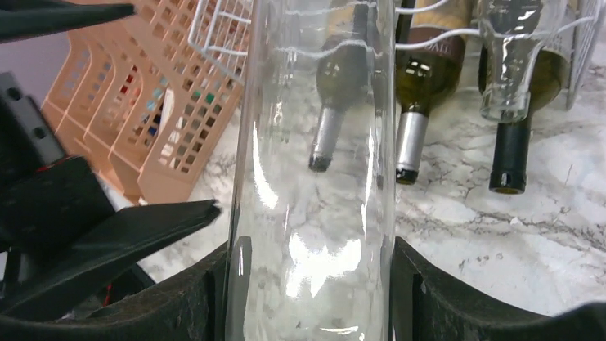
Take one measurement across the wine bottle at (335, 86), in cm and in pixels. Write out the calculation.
Actual span ≈ 1.7 cm
Opposite edges: (316, 83), (364, 91)
Apparent span = sqrt((364 - 316)^2 + (91 - 83)^2) = 49 px
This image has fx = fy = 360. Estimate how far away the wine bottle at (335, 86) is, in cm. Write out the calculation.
Depth = focal length * actual span / apparent span = 360 * 1.7 / 49 = 12.5 cm
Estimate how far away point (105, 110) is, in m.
0.542
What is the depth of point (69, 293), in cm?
15.7
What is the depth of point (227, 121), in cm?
53.3
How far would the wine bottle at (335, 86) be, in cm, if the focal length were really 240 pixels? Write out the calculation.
Depth = focal length * actual span / apparent span = 240 * 1.7 / 49 = 8.3 cm
